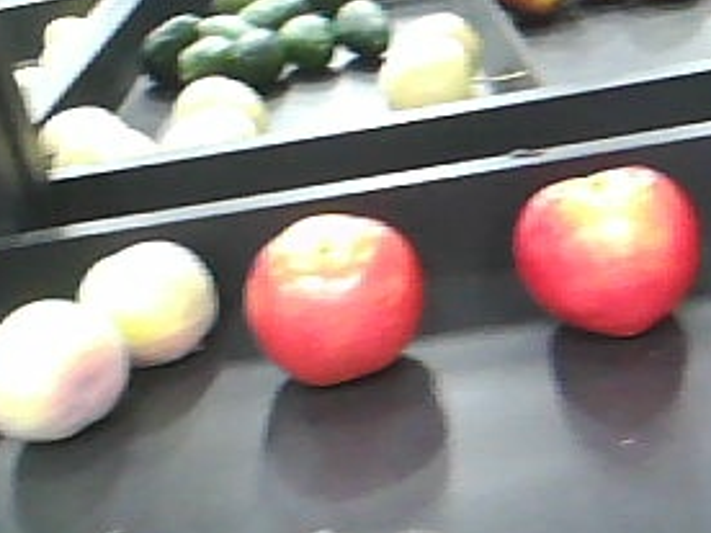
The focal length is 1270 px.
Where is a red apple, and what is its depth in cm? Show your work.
Pixel: (606, 245)
Opposite edges: (522, 276), (699, 232)
Apparent size = sqrt((699 - 522)^2 + (276 - 232)^2) = 182 px
True size ≈ 9.9 cm
Depth = focal length * true size / apparent size = 1270 * 9.9 / 182 = 69.1 cm
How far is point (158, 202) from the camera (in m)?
0.923
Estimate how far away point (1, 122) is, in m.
0.849
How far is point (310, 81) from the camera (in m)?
1.295
